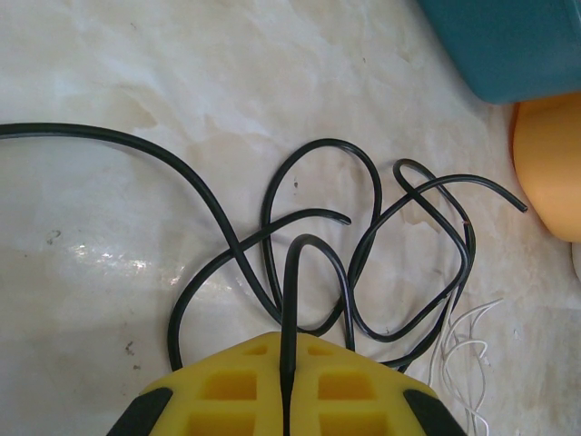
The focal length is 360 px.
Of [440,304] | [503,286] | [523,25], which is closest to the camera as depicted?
[523,25]

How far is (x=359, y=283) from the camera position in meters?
0.160

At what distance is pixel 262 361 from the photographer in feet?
0.247

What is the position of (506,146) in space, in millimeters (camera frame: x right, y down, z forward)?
(164, -55, 262)

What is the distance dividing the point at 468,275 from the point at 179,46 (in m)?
0.205

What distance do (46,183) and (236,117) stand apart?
0.201 ft

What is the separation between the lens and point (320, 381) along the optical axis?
0.233 feet

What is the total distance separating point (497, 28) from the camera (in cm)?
17.3

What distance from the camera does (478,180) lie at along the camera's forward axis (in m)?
0.205

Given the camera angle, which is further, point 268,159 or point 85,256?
point 268,159

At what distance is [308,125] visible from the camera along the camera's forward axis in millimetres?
144

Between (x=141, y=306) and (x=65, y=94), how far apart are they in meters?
0.061

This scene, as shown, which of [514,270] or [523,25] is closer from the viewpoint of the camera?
[523,25]

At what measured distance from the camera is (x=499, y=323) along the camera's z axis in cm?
25.0

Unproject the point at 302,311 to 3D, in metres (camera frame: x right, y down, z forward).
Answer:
(0.007, 0.035, 0.140)

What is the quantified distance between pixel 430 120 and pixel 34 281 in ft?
0.643

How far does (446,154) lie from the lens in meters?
0.209

